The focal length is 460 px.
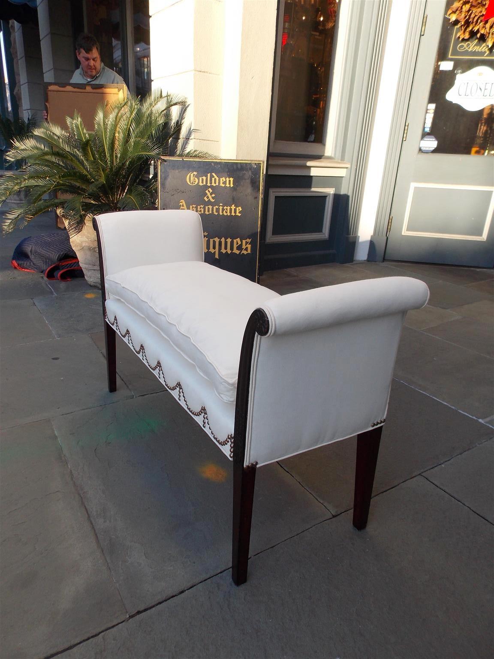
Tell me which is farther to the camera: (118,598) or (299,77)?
(299,77)

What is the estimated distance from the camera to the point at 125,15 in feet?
19.1

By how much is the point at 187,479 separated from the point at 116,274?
97 cm

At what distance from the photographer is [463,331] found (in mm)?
3516

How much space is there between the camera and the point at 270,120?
13.4ft

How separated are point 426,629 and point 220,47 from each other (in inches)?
159

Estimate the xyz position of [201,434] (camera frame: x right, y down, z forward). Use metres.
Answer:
(-0.21, 0.48, 2.09)

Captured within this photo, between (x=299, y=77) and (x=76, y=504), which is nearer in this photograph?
(x=76, y=504)

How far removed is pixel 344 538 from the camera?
5.22 feet

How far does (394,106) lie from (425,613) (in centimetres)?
492

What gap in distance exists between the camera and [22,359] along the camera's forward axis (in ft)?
8.76

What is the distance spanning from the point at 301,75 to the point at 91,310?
10.8 ft

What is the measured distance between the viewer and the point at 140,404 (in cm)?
230

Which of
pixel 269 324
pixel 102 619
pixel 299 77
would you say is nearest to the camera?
pixel 269 324

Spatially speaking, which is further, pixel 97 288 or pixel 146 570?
pixel 97 288

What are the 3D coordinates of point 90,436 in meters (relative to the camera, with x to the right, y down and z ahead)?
(-0.70, 0.48, 2.05)

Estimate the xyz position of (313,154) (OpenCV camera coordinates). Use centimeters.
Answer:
(72, -190, 494)

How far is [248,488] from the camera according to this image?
4.25 feet

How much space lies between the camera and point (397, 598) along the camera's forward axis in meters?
1.38

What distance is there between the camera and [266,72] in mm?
3730

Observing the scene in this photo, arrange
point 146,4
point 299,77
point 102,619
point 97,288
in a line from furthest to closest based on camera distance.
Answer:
point 146,4, point 299,77, point 97,288, point 102,619

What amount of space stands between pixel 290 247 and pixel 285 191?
1.96 feet

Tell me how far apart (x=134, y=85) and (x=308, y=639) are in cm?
640
